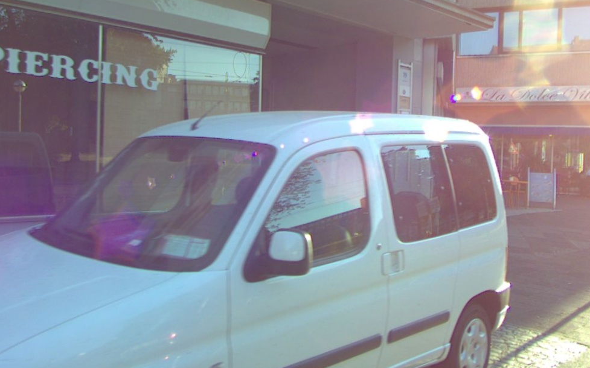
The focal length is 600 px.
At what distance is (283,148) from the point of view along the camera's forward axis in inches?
113

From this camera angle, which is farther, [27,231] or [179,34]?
[179,34]

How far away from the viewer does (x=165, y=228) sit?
3.95m

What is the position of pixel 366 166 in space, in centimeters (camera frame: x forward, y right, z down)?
(333, 37, -9)

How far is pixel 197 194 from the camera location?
8.94 ft

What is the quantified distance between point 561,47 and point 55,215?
25545 mm

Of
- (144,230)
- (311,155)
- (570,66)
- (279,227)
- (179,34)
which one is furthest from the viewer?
(570,66)

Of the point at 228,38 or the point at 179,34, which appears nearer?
the point at 179,34

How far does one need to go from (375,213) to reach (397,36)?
8732 mm

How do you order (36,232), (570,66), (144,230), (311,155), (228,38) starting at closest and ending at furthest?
(311,155) < (36,232) < (144,230) < (228,38) < (570,66)

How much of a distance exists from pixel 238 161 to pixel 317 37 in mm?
9673

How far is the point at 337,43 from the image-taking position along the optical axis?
12.5 metres

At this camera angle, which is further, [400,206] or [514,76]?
[514,76]

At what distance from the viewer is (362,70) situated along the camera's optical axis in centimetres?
1182

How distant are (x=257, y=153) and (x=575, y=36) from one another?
2635 cm

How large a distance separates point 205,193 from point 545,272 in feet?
22.8

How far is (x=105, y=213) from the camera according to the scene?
10.9ft

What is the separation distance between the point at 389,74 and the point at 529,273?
14.8 ft

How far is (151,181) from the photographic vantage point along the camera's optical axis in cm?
299

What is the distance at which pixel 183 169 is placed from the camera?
2961mm

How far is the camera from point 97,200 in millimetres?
3265

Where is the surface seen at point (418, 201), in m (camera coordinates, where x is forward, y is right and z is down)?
(3.39, 0.64, 0.09)

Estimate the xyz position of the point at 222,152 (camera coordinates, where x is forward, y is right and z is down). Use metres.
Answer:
(3.00, -0.37, -0.15)
